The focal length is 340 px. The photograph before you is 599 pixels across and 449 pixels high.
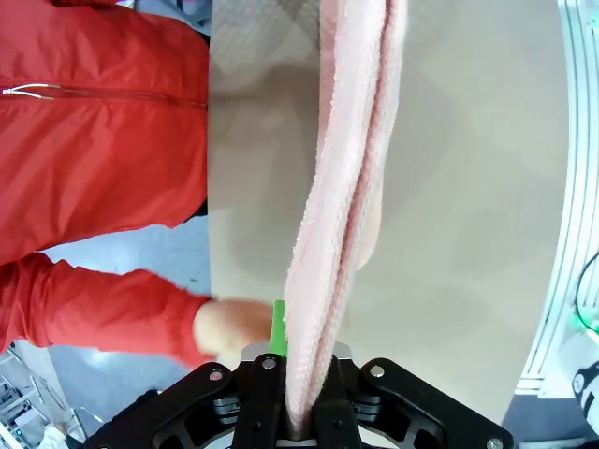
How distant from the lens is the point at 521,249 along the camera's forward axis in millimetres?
444

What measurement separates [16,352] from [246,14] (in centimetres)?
453.0

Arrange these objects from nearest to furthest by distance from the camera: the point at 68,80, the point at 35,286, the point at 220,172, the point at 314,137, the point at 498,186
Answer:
1. the point at 68,80
2. the point at 35,286
3. the point at 498,186
4. the point at 314,137
5. the point at 220,172

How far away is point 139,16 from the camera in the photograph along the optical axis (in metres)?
0.393

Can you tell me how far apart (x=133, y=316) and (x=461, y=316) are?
478 mm

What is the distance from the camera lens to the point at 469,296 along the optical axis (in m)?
0.486

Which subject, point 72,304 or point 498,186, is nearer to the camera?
point 72,304

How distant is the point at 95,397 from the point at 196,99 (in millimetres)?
3050

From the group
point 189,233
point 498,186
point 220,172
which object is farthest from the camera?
point 189,233

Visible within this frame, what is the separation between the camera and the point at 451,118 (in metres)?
0.442

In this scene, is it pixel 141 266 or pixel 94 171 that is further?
pixel 141 266

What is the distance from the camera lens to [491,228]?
1.494ft

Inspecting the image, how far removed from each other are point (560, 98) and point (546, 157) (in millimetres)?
98

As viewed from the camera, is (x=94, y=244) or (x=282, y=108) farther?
(x=94, y=244)

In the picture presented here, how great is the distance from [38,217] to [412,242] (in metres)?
0.515

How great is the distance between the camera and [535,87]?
0.386 m

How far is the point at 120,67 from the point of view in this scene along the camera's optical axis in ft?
1.167

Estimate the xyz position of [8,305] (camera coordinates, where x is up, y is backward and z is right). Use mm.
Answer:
(-98, -317, -376)

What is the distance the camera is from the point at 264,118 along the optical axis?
0.530 m

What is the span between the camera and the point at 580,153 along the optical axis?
0.488 m

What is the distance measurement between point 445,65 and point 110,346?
588mm

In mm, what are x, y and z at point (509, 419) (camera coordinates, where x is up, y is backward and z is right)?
(-1140, -1531, 1265)

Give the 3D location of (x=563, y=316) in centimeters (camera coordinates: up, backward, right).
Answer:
(-18.7, -55.6, 57.1)
